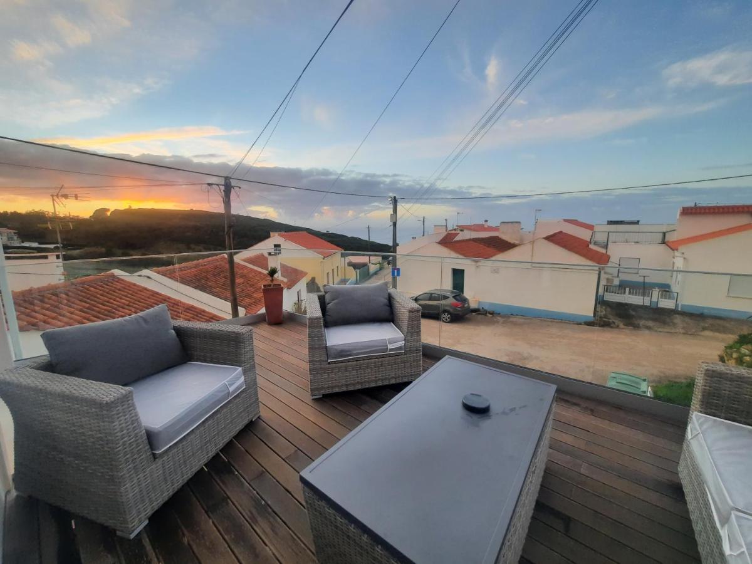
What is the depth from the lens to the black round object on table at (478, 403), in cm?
135.8
